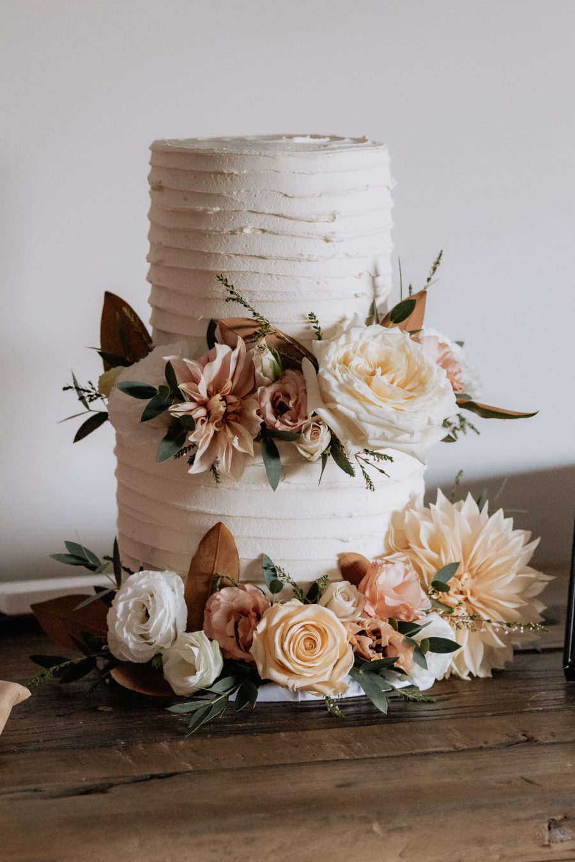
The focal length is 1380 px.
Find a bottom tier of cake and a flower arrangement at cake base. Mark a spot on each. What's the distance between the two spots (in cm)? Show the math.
Bottom tier of cake: at (255, 511), depth ≈ 88.5 cm
Flower arrangement at cake base: at (304, 626), depth ≈ 85.9 cm
Gap in the image plane ≈ 7.6 cm
Depth gap = 88.5 − 85.9 = 2.6 cm
Straight-line distance = √(gap in the image plane² + depth gap²) = √(7.6² + 2.6²) = 8.0 cm
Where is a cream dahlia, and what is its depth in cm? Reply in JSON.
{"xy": [475, 576], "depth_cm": 94.5}
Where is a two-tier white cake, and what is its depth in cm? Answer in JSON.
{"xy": [285, 273], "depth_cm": 87.1}
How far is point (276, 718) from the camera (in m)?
0.888
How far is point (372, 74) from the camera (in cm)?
111.0
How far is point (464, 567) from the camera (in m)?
0.943
